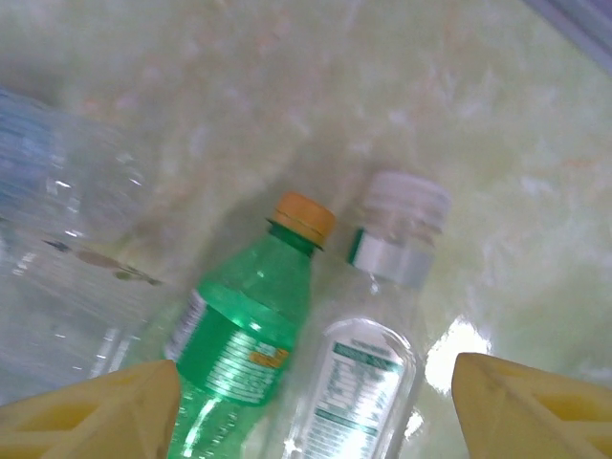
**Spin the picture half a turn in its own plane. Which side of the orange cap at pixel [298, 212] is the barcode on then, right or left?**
right

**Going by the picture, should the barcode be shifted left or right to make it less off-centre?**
right

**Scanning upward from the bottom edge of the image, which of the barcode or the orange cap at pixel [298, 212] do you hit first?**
the barcode

